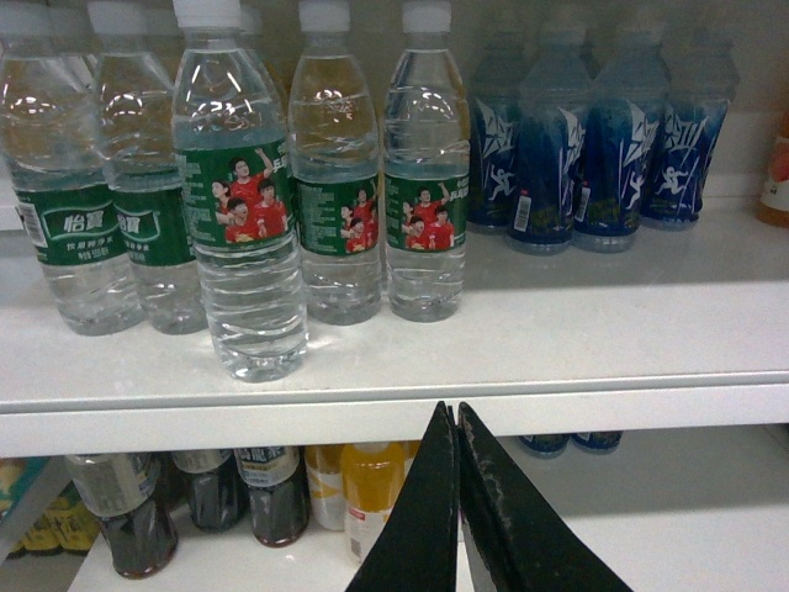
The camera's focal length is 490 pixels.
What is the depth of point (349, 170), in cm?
33.5
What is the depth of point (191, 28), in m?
0.241
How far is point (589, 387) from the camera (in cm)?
33.3
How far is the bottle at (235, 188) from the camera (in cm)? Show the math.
Physical size ≈ 5.8 cm
Endpoints: (184, 195), (291, 181)
Size in pixels = sqrt((291 - 184)^2 + (195 - 181)^2) = 108 px
Depth = focal length * physical size / size in pixels = 490 * 5.8 / 108 = 26.3 cm
